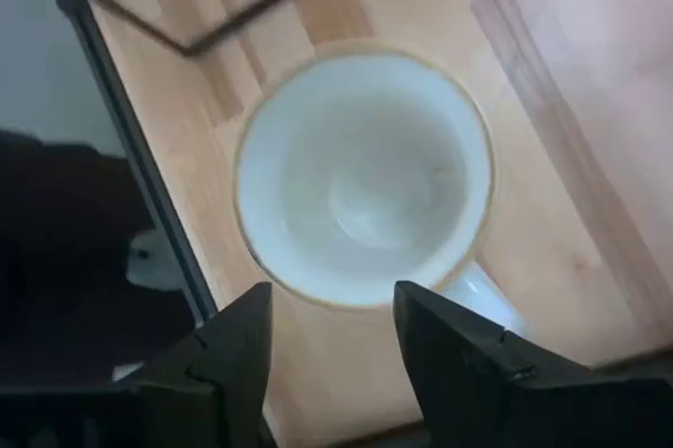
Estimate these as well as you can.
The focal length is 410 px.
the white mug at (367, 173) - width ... 0.09 m
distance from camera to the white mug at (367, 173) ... 0.26 m
